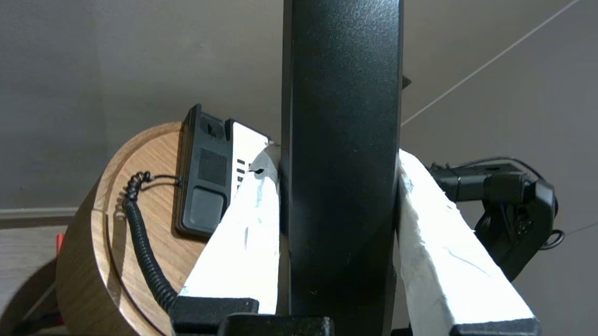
(1) Am I right that the phone handset @ (342, 138) is closer to the camera than point (123, 55), or not?
Solution: yes
(2) point (578, 199) further from lens than point (144, 263)
Solution: yes
(3) Which is nearest the camera out of point (544, 304) and point (118, 211)?
Solution: point (118, 211)
(4) I'd like to know which is nearer the camera: point (122, 221) or point (548, 284).
Solution: point (122, 221)
